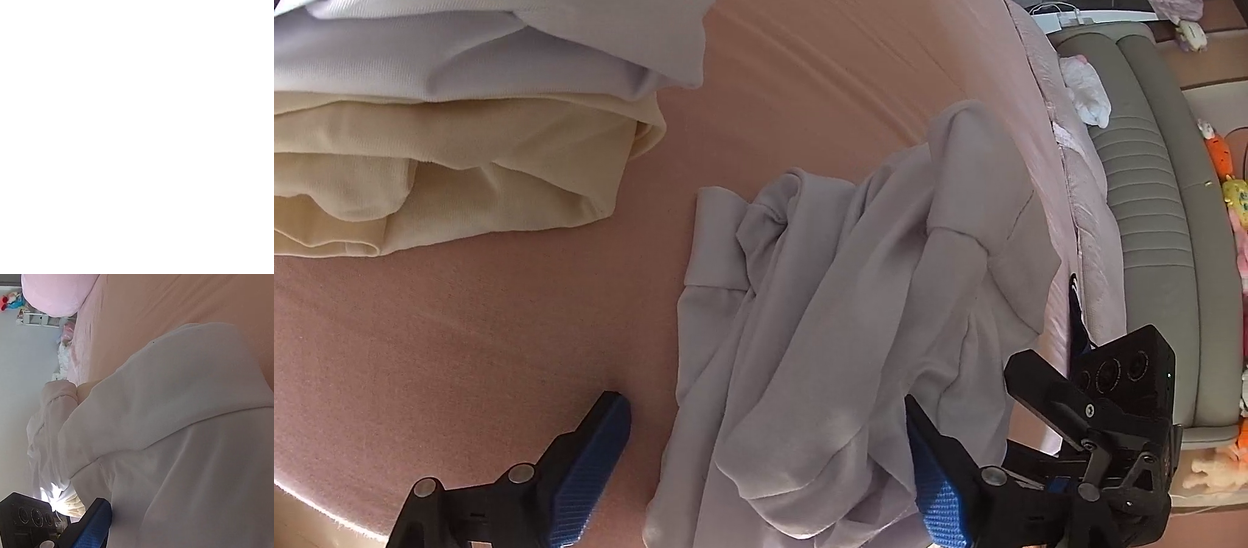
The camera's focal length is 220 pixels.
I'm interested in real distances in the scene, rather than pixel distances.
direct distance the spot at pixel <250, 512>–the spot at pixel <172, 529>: 3.3 centimeters
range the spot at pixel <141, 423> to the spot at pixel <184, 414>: 2.3 centimeters
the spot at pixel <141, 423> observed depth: 10.2 centimeters
